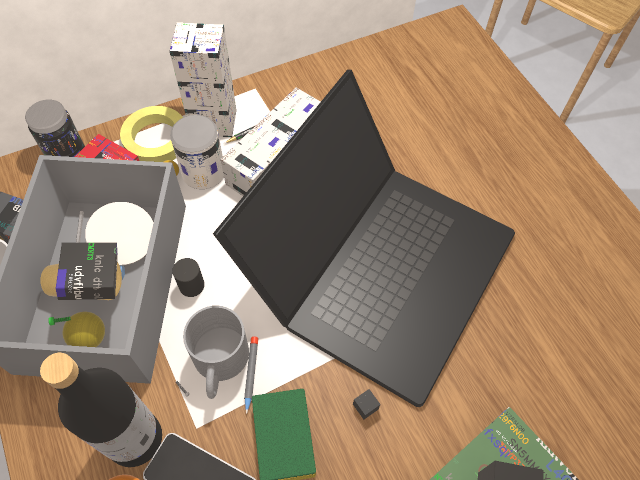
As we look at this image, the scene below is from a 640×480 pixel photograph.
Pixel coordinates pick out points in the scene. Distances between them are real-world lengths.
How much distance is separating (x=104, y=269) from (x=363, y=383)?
393 mm

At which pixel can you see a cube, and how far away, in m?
(366, 404), 0.851 m

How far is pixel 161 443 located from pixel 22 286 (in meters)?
0.30

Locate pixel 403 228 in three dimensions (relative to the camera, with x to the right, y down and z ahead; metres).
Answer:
(0.135, -0.019, 1.005)

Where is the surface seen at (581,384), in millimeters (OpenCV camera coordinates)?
(376, 208, 896)

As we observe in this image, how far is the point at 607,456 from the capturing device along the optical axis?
2.779 ft

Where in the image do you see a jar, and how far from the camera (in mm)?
[53, 129], 986 mm

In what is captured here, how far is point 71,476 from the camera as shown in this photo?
824mm

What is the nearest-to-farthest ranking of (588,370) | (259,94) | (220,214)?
(588,370)
(220,214)
(259,94)

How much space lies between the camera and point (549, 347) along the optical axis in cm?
92.3

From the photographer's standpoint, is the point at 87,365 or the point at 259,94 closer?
the point at 87,365

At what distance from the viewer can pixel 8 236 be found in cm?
92.5

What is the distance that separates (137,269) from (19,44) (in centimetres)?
49.7

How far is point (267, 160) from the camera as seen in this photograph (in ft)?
3.26

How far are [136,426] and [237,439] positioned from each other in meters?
0.17

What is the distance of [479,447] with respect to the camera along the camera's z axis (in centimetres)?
82.3

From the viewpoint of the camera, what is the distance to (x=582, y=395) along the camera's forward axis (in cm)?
88.8

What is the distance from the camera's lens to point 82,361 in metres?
0.82

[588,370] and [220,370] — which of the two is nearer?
[220,370]
